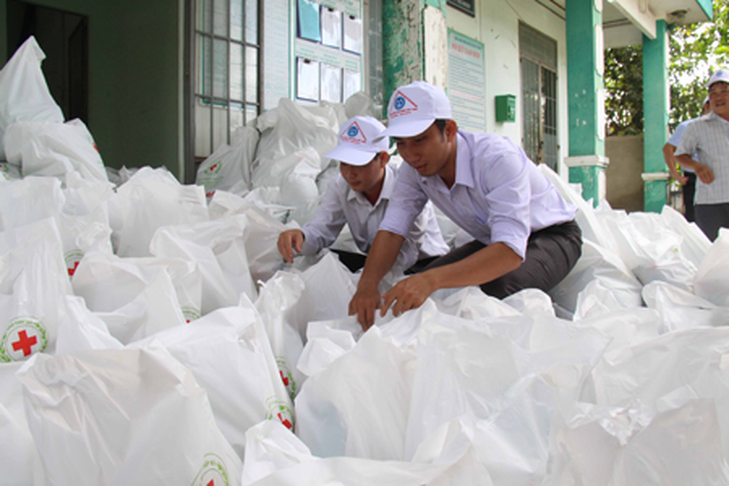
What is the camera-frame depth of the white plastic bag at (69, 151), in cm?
251.4
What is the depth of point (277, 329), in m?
1.433
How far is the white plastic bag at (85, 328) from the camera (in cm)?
104.3
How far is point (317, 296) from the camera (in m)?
1.772
